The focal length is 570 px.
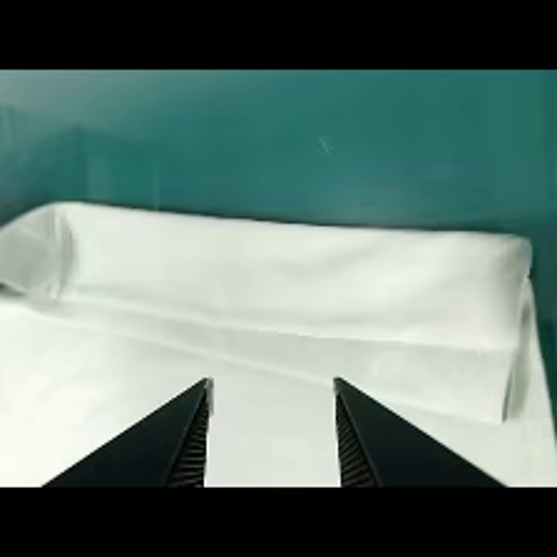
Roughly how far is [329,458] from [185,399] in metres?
0.213

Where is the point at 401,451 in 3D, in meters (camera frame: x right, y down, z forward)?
(0.033, 0.029, 0.118)

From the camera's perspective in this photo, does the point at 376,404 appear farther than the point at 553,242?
No

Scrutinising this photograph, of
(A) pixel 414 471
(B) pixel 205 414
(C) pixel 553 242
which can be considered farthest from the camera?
(C) pixel 553 242

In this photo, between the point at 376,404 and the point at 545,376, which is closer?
the point at 376,404

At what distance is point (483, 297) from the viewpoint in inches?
11.37

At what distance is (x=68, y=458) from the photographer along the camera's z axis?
464 millimetres

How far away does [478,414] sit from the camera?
0.294m

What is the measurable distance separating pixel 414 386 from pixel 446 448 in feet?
0.650

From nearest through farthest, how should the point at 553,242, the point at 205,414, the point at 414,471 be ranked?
the point at 414,471, the point at 205,414, the point at 553,242

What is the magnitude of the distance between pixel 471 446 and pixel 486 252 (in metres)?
0.100

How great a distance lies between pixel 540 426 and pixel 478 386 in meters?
0.033

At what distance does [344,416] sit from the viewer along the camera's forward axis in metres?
0.156

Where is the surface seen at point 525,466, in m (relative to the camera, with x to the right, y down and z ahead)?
(0.141, 0.078, 0.284)

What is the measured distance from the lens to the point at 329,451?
1.121ft

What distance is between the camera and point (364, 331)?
325 mm

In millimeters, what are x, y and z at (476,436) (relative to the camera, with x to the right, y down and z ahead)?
(121, 66, 295)

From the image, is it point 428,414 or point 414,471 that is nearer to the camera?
point 414,471

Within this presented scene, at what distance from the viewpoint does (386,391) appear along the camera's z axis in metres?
0.319

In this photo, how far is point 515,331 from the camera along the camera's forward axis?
11.11 inches

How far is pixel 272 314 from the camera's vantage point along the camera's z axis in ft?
1.169

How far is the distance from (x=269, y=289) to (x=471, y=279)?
0.386ft

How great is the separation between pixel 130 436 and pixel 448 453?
0.068 m
